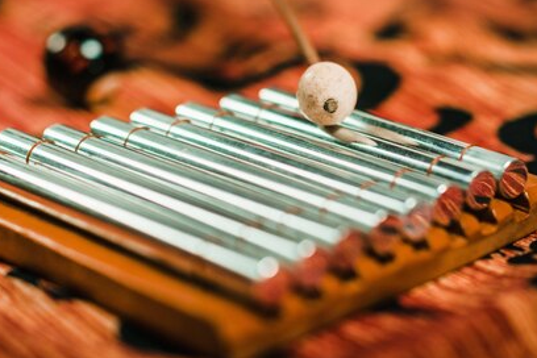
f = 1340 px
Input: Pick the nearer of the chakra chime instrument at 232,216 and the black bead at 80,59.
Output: the chakra chime instrument
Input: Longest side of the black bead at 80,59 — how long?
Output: 42 millimeters
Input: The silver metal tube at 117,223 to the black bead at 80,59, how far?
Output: 175 millimeters
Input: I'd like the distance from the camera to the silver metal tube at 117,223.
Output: 448 millimeters
